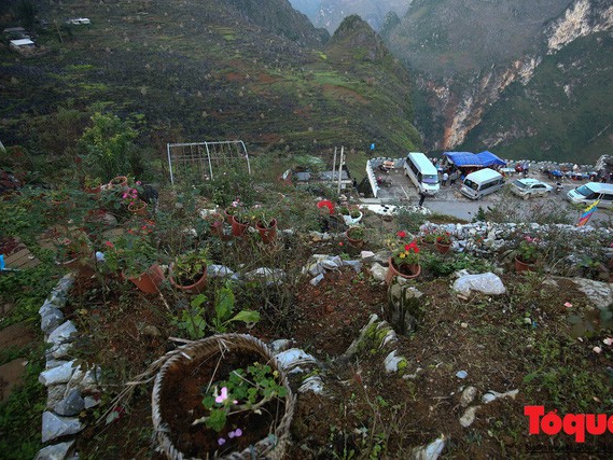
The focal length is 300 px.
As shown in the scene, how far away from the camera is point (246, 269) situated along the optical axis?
335cm

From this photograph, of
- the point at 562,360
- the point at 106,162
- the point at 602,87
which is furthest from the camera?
the point at 602,87

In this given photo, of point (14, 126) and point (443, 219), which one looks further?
point (14, 126)

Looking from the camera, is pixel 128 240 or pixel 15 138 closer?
pixel 128 240

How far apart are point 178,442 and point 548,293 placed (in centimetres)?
339

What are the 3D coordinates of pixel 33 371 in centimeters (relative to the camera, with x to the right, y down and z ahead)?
(-244, 127, 275)

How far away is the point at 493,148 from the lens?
4818 cm

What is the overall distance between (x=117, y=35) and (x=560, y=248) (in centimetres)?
4314

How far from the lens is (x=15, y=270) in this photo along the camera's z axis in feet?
13.1

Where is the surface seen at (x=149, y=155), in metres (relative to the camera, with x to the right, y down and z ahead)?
(-6.06, -2.87, 11.68)

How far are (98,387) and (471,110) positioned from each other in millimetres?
68714

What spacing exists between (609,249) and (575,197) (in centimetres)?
1395

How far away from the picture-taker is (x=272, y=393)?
5.70 ft

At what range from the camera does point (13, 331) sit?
3.24m

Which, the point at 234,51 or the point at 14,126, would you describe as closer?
the point at 14,126

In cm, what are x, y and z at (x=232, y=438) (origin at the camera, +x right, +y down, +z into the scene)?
(-42, 120, 172)

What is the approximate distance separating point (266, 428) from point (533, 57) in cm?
7414

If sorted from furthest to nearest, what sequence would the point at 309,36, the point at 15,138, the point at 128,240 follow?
1. the point at 309,36
2. the point at 15,138
3. the point at 128,240

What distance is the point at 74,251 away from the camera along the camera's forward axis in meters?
3.32

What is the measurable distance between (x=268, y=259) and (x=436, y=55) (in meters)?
79.3

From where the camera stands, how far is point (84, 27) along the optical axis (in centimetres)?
3211

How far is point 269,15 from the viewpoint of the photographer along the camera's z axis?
57492 mm

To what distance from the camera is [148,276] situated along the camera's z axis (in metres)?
3.08
